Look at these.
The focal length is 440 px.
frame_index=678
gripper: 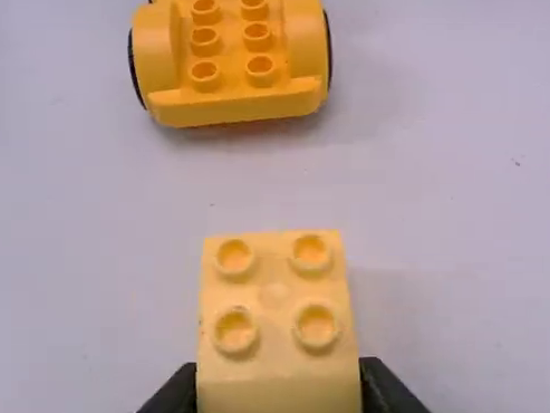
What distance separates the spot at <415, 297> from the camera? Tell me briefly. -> Around 4.3 inches.
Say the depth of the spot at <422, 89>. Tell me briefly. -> 6.0 inches.
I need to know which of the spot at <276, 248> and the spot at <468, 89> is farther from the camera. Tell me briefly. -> The spot at <468, 89>, I'd say.
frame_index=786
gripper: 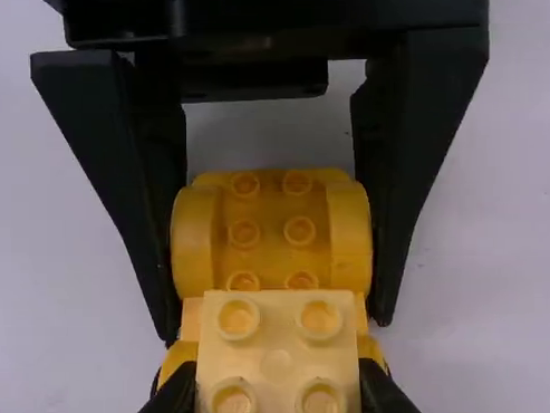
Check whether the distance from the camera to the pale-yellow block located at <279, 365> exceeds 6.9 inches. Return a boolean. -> false
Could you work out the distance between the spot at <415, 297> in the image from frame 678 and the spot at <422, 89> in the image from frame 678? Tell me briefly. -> About 3.0 inches.
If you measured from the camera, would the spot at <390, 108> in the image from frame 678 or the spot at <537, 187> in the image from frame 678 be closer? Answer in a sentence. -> I'd say the spot at <537, 187> in the image from frame 678.
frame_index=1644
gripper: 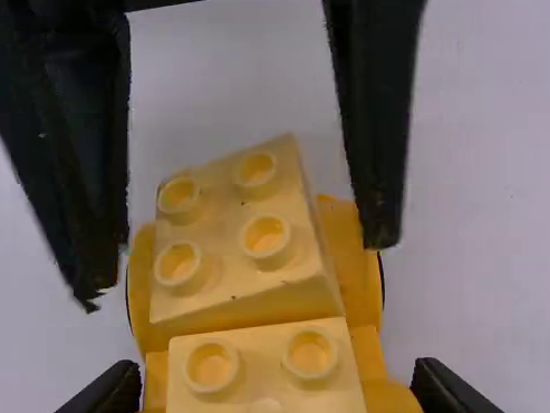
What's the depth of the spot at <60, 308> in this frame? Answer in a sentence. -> I'd say 4.9 inches.
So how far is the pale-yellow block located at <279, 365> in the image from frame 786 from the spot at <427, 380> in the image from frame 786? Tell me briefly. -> Estimated: 2.6 inches.
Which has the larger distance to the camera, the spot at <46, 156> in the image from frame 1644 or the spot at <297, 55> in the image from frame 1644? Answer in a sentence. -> The spot at <297, 55> in the image from frame 1644 lies farther out.
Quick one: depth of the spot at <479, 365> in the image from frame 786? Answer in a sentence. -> The camera is 5.1 inches from the spot at <479, 365> in the image from frame 786.
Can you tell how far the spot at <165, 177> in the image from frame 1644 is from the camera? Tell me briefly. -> Estimated at 6.2 inches.
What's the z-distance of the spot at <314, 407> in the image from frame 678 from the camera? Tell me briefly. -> About 3.1 inches.
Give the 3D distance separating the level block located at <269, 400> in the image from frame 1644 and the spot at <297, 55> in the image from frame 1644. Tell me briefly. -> Around 6.8 inches, point to point.
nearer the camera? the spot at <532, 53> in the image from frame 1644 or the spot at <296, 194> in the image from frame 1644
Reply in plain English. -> The spot at <296, 194> in the image from frame 1644, I think.
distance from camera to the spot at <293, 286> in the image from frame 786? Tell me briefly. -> 4.7 inches, roughly.
